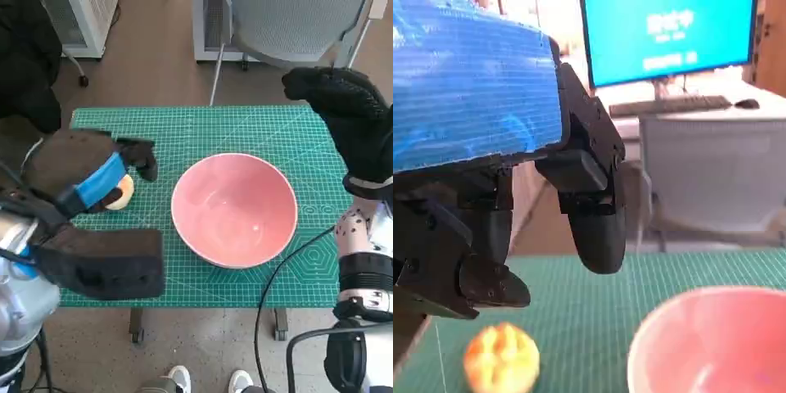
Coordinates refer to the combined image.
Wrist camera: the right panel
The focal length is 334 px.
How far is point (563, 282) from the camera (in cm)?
47.8
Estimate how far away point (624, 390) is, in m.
0.320
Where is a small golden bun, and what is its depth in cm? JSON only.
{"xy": [501, 362], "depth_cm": 31.1}
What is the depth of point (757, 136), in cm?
87.2
